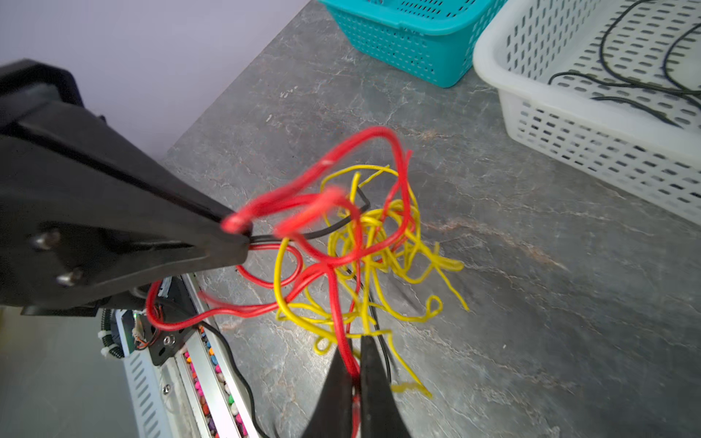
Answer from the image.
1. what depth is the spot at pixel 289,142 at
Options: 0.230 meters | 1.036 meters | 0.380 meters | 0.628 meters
0.380 meters
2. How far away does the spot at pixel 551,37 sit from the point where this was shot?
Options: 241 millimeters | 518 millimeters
241 millimeters
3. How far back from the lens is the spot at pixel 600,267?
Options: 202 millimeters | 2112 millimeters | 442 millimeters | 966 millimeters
202 millimeters
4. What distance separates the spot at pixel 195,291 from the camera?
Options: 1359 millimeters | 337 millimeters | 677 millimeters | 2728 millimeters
337 millimeters
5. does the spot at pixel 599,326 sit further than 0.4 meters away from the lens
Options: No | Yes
No
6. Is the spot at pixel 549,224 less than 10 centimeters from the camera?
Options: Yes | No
No
